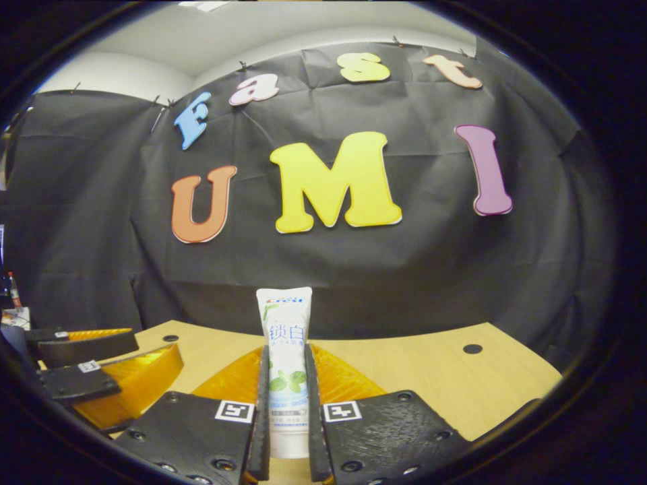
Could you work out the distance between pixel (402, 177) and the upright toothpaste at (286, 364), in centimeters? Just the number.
58.7

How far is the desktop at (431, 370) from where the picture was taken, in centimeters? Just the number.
35.4

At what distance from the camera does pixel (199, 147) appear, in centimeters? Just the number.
76.3

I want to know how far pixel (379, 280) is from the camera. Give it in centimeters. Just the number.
56.5

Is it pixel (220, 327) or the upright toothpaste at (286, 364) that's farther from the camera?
pixel (220, 327)

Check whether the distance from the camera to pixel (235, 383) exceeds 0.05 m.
Yes

